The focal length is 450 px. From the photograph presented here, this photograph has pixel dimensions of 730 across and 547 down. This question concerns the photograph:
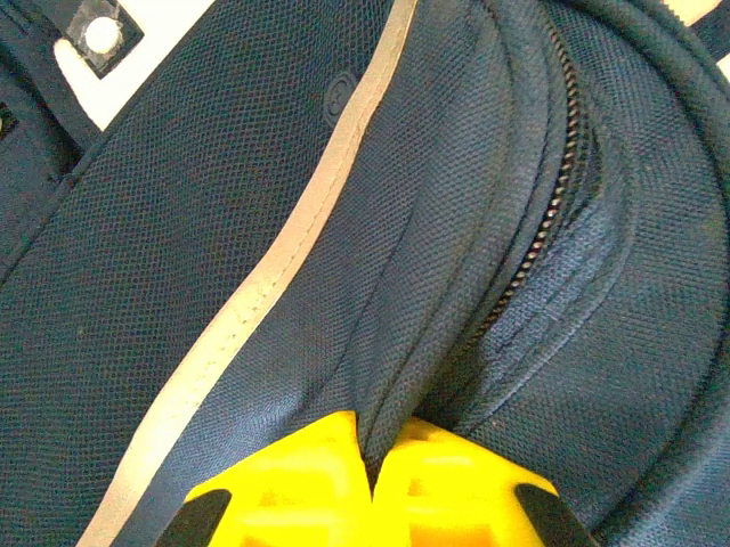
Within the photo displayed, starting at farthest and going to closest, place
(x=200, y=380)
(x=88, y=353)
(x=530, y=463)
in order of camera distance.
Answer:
(x=88, y=353)
(x=200, y=380)
(x=530, y=463)

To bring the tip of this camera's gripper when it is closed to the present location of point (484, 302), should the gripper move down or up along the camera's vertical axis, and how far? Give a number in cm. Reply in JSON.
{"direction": "up", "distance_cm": 2.9}

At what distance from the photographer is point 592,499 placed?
81mm

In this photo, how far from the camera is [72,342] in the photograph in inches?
5.62

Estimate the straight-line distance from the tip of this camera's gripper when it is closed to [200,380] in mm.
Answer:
49

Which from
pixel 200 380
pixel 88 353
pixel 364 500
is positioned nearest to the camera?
pixel 364 500

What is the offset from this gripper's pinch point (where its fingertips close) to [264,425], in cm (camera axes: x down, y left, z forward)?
(0.2, 2.6, 1.2)

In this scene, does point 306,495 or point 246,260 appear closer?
point 306,495

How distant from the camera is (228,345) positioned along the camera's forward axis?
11.4 centimetres

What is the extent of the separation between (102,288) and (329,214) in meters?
0.083

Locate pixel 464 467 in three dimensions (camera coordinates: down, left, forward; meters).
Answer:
(0.031, -0.015, 0.070)

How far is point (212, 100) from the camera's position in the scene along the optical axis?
126 mm

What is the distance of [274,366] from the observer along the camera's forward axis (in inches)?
4.19

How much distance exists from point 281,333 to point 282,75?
6.8 cm

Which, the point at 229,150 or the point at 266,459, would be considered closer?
the point at 266,459

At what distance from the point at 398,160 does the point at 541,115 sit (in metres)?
0.029

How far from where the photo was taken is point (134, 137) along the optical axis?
0.141 m

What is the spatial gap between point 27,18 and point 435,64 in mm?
190

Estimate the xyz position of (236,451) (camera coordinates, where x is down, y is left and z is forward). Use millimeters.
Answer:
(44, 31, 109)

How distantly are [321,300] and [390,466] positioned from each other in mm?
45

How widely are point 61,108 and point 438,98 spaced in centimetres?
16.6

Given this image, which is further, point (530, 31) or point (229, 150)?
point (229, 150)

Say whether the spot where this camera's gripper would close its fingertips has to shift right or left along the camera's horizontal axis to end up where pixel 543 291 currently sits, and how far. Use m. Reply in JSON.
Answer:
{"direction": "right", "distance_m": 0.030}

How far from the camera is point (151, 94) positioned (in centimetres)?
13.9

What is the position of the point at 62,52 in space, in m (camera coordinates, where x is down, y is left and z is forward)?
(-0.088, 0.123, 0.179)

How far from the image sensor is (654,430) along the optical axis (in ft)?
0.261

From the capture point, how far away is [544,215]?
7.9cm
